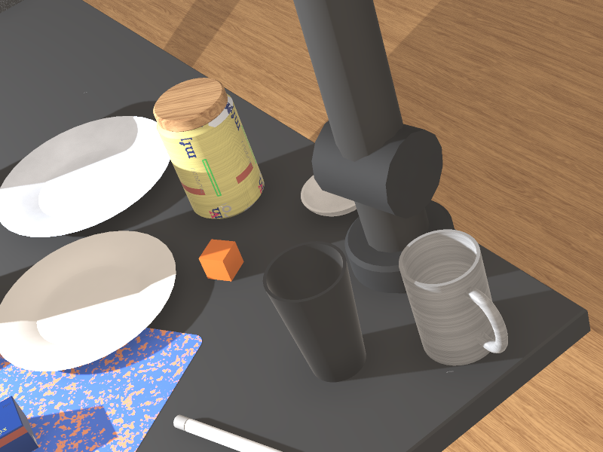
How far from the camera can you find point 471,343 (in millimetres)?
879

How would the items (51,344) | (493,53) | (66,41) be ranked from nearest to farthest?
1. (51,344)
2. (66,41)
3. (493,53)

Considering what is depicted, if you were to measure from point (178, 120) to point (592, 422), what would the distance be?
3.596 feet

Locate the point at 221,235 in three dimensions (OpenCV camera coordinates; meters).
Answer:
(-0.084, 0.010, 1.121)

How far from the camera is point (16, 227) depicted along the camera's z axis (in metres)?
1.210

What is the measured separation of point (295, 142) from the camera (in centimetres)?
121.2

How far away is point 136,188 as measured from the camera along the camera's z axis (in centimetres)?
121.3

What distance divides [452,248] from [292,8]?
2499 mm

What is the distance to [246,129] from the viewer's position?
1263mm

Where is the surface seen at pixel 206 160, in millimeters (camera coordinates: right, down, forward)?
(-97, -67, 1085)

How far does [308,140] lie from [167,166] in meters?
0.174

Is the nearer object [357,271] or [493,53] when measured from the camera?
[357,271]

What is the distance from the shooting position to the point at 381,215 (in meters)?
0.943

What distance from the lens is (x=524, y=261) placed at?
2.178 m

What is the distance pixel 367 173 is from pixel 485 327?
0.163 metres

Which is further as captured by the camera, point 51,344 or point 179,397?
point 51,344

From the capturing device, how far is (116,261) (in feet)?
3.700

